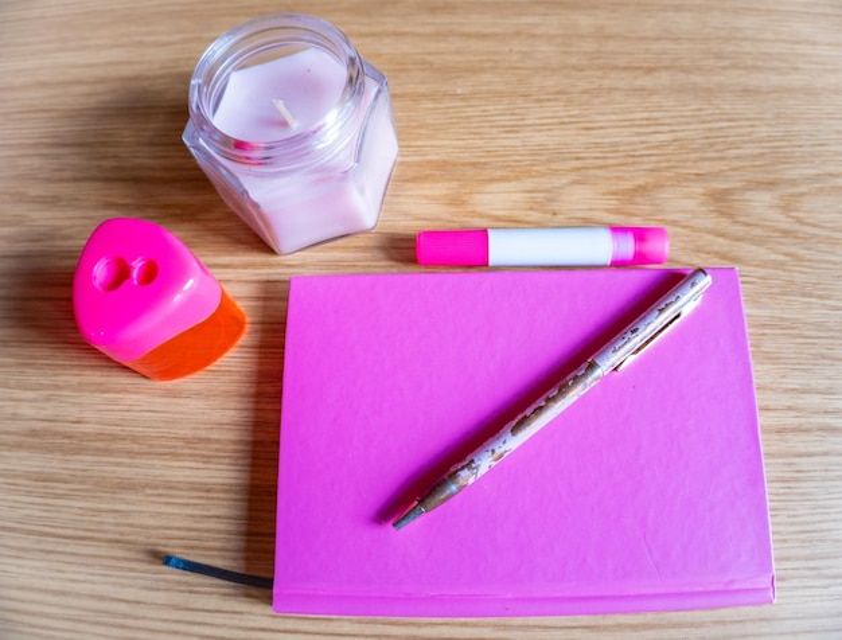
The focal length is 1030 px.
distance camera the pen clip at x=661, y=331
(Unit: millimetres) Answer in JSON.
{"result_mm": 327}
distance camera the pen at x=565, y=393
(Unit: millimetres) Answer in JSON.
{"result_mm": 319}
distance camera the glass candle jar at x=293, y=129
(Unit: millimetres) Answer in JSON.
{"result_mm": 318}
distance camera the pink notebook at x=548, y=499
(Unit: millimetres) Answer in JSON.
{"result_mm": 316}
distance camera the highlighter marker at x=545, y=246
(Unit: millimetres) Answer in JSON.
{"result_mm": 337}
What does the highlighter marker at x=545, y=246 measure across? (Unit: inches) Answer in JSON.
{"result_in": 0.5}
